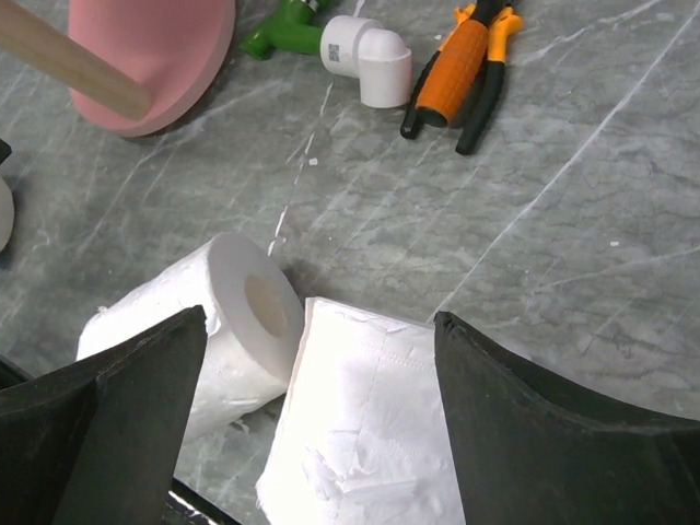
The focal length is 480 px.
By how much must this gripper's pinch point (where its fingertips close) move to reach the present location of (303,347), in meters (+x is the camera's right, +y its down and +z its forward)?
(-0.011, 0.021, 0.069)

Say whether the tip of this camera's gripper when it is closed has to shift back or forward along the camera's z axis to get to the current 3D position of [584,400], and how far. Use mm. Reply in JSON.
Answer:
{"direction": "back", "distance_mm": 69}

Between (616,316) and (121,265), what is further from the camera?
(121,265)

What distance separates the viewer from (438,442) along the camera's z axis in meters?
0.188

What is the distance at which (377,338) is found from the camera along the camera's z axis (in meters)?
0.194

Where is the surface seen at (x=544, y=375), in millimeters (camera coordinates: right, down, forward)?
(38, 22, 94)

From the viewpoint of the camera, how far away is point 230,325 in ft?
0.775

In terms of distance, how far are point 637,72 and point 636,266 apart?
11.4 centimetres

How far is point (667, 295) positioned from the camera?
255 mm

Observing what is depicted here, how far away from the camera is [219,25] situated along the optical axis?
1.216 ft

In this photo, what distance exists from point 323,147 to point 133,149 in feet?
0.632

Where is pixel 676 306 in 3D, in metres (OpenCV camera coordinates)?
(0.171, 0.023, 0.253)

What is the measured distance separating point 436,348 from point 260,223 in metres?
0.240

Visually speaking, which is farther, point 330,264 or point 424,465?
point 330,264

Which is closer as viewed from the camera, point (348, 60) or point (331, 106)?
point (348, 60)

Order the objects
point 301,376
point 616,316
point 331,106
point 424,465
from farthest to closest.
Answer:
point 331,106 → point 616,316 → point 301,376 → point 424,465

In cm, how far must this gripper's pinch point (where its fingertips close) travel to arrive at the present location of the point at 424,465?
8.3

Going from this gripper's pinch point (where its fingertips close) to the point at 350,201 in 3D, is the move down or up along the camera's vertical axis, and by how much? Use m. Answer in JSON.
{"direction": "up", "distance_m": 0.060}

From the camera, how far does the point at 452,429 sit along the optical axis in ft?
0.413

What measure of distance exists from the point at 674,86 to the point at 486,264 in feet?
0.469

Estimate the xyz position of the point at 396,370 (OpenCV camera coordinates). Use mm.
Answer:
(18, 43, 190)

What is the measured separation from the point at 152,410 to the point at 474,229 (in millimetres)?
233

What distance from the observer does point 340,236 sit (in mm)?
331

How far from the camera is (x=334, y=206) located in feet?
1.106

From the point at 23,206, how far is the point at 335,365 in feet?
1.431

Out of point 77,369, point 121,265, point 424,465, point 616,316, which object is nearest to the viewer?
point 77,369

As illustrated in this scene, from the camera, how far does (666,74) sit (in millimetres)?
273
